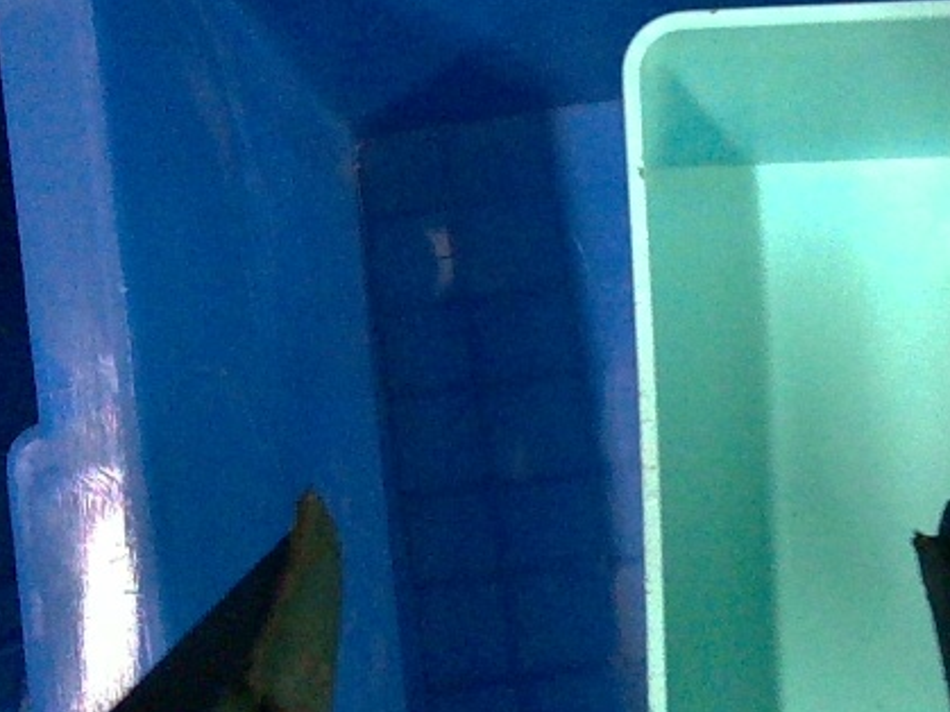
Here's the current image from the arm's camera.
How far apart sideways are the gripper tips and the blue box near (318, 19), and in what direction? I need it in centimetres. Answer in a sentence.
To line the gripper up with the blue box near (318, 19), it needs to move 6.8 centimetres to the left.
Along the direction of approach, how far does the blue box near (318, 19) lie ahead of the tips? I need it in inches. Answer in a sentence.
The axial distance from the jaws to the blue box near (318, 19) is 6.8 inches.
